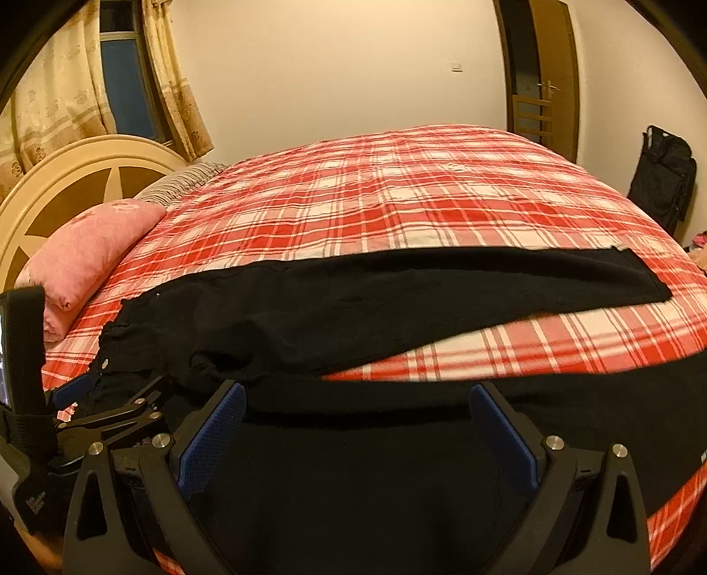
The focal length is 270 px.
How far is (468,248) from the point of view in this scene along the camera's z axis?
0.318 m

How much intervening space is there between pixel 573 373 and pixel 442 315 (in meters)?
0.142

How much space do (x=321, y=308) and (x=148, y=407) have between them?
20.6 cm

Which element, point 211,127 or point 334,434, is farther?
point 211,127

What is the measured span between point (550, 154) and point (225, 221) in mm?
1081

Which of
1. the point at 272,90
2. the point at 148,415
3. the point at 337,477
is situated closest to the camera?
the point at 148,415

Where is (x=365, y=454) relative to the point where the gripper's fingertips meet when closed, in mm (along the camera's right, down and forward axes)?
(5, 72, 46)

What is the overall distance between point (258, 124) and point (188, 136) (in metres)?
0.524

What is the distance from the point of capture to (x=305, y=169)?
76.8 cm

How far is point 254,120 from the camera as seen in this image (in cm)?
154.3

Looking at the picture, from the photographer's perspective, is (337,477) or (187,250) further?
(187,250)

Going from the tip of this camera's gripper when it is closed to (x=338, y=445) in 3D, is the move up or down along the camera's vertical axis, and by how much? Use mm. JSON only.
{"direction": "down", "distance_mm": 69}

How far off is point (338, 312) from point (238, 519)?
22.2cm

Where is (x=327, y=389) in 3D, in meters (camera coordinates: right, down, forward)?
(-0.022, 0.064, 0.197)

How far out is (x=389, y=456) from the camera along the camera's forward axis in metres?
0.171

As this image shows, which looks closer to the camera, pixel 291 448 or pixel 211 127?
pixel 291 448

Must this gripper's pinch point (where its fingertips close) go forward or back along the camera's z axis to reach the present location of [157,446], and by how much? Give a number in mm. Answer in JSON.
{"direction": "back", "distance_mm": 66}

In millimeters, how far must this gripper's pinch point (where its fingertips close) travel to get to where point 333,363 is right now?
116

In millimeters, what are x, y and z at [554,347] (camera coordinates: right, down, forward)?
(185, 41, 203)

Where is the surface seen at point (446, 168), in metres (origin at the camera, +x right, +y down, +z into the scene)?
(0.221, -0.333, 0.583)

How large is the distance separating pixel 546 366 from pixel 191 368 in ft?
1.036

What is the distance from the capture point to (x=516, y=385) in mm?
177

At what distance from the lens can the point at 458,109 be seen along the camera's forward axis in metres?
1.690

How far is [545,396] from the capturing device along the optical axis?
16.8 cm

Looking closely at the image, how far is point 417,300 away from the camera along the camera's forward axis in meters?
0.282

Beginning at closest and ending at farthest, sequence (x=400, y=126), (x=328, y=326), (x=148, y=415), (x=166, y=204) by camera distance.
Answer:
(x=148, y=415) → (x=328, y=326) → (x=166, y=204) → (x=400, y=126)

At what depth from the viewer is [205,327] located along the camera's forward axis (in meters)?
0.263
